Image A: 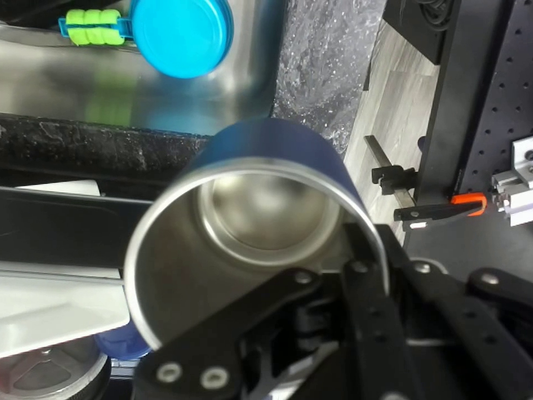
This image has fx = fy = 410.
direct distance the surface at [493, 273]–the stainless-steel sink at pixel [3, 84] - 549 mm
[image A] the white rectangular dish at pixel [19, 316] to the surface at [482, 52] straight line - 443 mm
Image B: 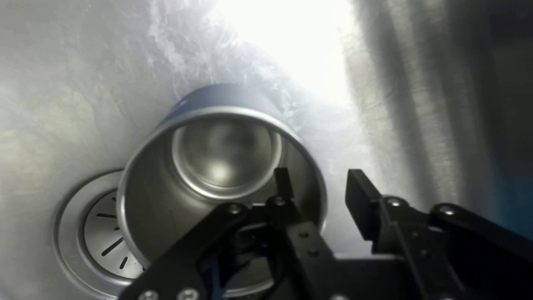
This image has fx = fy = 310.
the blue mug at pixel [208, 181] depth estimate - 215 mm
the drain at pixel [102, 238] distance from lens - 220 mm
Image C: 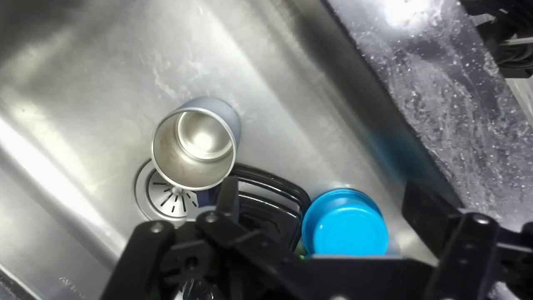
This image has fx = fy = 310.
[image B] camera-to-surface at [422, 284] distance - 74 mm
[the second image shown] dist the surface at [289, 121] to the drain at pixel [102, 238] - 158 mm
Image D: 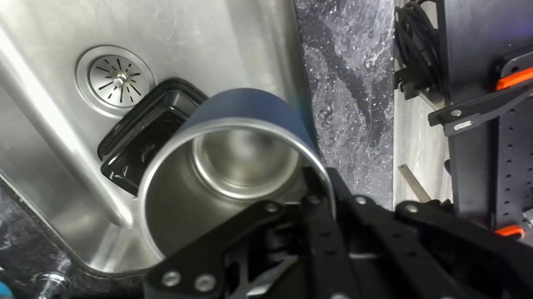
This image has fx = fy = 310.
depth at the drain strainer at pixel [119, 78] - 441 mm
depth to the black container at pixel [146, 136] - 456 mm
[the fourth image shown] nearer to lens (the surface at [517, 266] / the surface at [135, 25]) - the surface at [517, 266]
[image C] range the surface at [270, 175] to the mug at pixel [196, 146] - 108 mm
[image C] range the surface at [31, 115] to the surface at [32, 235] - 150 mm
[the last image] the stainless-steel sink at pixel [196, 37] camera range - 412 mm
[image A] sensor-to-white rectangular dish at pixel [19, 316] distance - 280 mm
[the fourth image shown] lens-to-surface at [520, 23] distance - 299 mm
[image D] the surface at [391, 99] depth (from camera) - 317 mm
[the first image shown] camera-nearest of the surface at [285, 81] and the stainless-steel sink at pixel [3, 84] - the surface at [285, 81]
